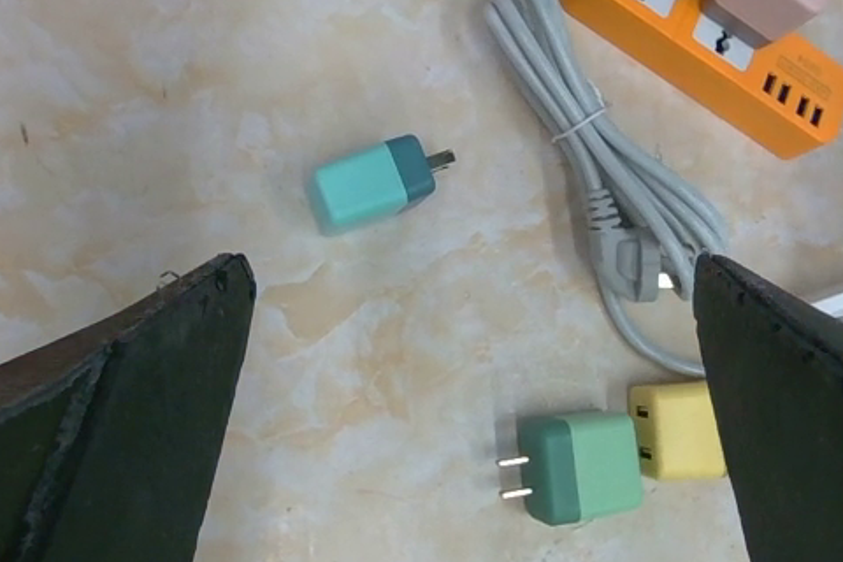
### If fog creeps into the image from the bottom edge, which of the orange plastic power strip or the plug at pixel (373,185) is swallowed first?
[A] the plug [B] the orange plastic power strip
A

### During a right-to-left gripper sweep in the camera's view, is the orange plastic power strip reached before or after the gripper's present spot?
[A] after [B] before
B

### A caption banner slides in from one edge of the photo. From which edge, top or bottom, must it come to cover the orange plastic power strip before the plug?
[A] bottom [B] top
B

### If the robot clears objects from left to right in the image, which does it pick first, the orange plastic power strip or the plug?
[A] the orange plastic power strip [B] the plug
B

